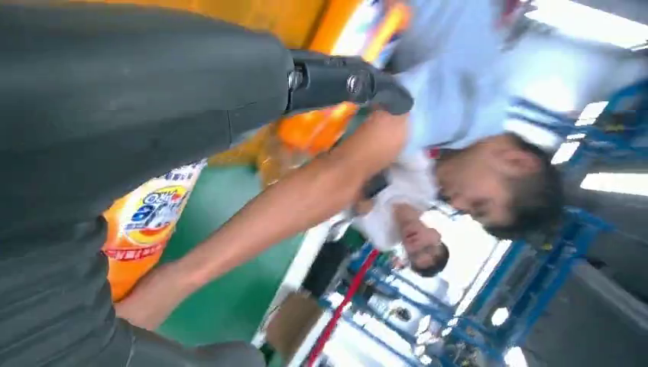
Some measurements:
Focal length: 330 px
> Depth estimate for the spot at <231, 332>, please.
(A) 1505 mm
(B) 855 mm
B
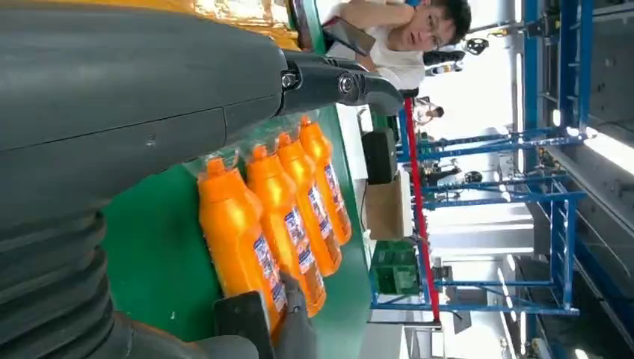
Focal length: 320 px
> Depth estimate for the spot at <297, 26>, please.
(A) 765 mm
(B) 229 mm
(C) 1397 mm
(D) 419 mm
A
